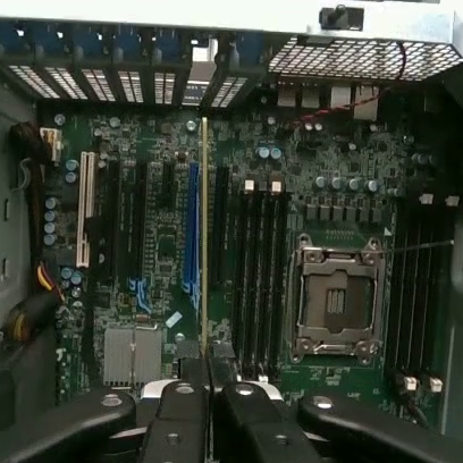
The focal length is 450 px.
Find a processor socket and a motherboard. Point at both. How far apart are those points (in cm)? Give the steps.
Processor socket: pixel (335, 284), depth ≈ 34.9 cm
Motherboard: pixel (292, 221), depth ≈ 34.9 cm
Difference across the image ≈ 6.0 cm
Depth difference = 34.9 − 34.9 = 0.0 cm
Straight-line distance = √(difference across the image² + depth difference²) = √(6.0² + 0.0²) = 6.0 cm
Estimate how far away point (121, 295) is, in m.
0.35
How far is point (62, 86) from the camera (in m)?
0.29
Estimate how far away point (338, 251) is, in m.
0.35
